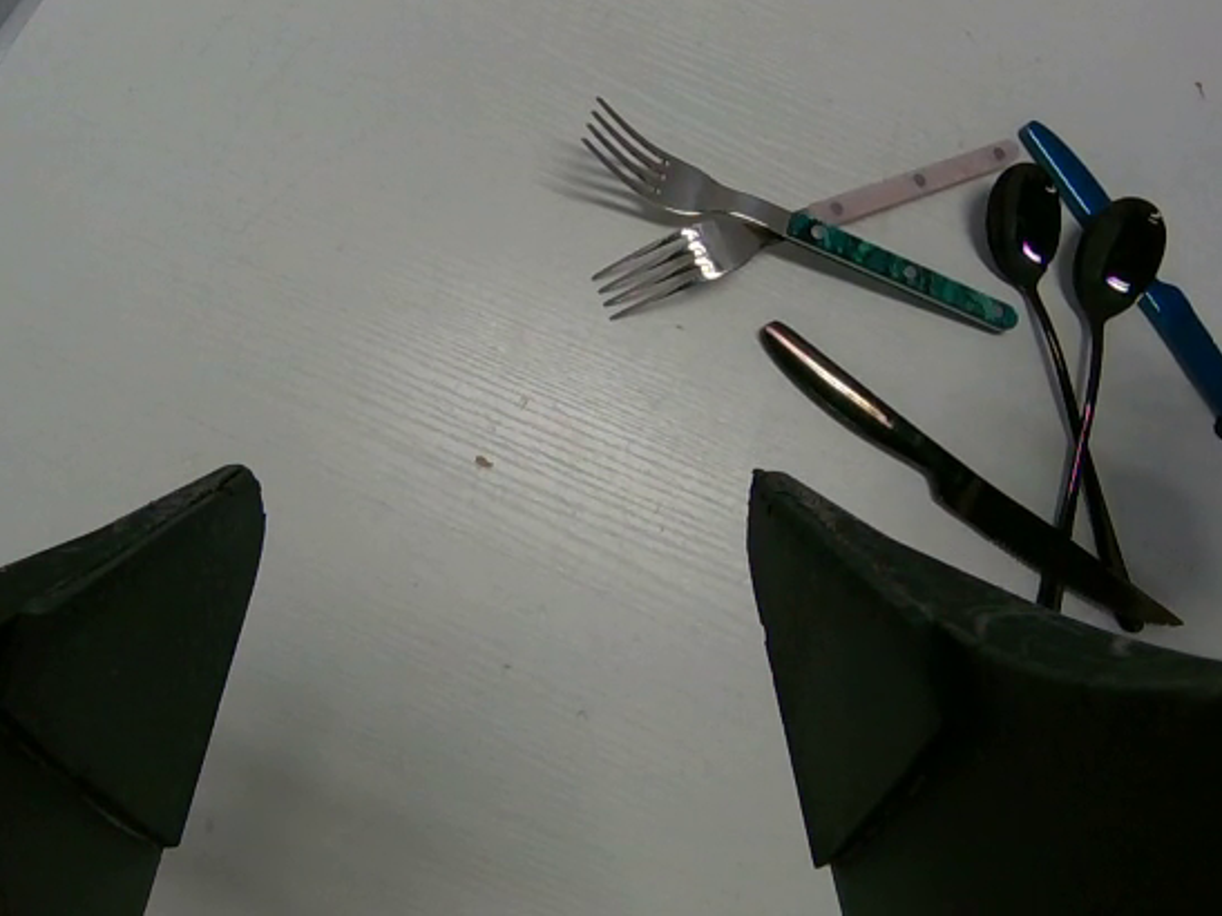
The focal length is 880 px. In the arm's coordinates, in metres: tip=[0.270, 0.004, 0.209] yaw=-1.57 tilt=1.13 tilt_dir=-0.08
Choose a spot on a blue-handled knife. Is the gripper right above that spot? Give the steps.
Blue-handled knife: at (1167, 307)
Where the gripper would land: (435, 552)
Offset right in the image ~ 0.332 m
Offset up in the image ~ 0.114 m
Image right, in the arm's axes = (cos(yaw), sin(yaw)) = (cos(-1.57), sin(-1.57)) = (0.001, -1.000)
Image up, in the arm's axes = (-sin(yaw), cos(yaw)) = (1.000, 0.001)
Move = offset right * image right + offset up * image up = 0.332 * (0.001, -1.000) + 0.114 * (1.000, 0.001) = (0.114, -0.332) m
New position = tip + move = (0.270, 0.004) + (0.114, -0.332) = (0.384, -0.328) m
Length of the move = sqrt(0.114**2 + (-0.332)**2) = 0.351 m
Lined up (within 0.02 m)? 0.351 >= 0.02, so no
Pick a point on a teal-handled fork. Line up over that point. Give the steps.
Teal-handled fork: at (666, 179)
Where the gripper would land: (435, 552)
Offset right in the image ~ 0.094 m
Offset up in the image ~ 0.159 m
Image right, in the arm's axes = (cos(yaw), sin(yaw)) = (cos(-1.57), sin(-1.57)) = (0.001, -1.000)
Image up, in the arm's axes = (-sin(yaw), cos(yaw)) = (1.000, 0.001)
Move = offset right * image right + offset up * image up = 0.094 * (0.001, -1.000) + 0.159 * (1.000, 0.001) = (0.159, -0.094) m
New position = tip + move = (0.270, 0.004) + (0.159, -0.094) = (0.429, -0.090) m
Length of the move = sqrt(0.159**2 + (-0.094)**2) = 0.185 m
Lined up to begin with (within 0.02 m)? 0.185 >= 0.02, so no
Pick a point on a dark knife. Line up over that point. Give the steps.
Dark knife: at (959, 490)
Where the gripper would land: (435, 552)
Offset right in the image ~ 0.219 m
Offset up in the image ~ 0.027 m
Image right, in the arm's axes = (cos(yaw), sin(yaw)) = (cos(-1.57), sin(-1.57)) = (0.001, -1.000)
Image up, in the arm's axes = (-sin(yaw), cos(yaw)) = (1.000, 0.001)
Move = offset right * image right + offset up * image up = 0.219 * (0.001, -1.000) + 0.027 * (1.000, 0.001) = (0.027, -0.219) m
New position = tip + move = (0.270, 0.004) + (0.027, -0.219) = (0.297, -0.215) m
Length of the move = sqrt(0.027**2 + (-0.219)**2) = 0.221 m
Lined up to begin with (within 0.02 m)? 0.221 >= 0.02, so no
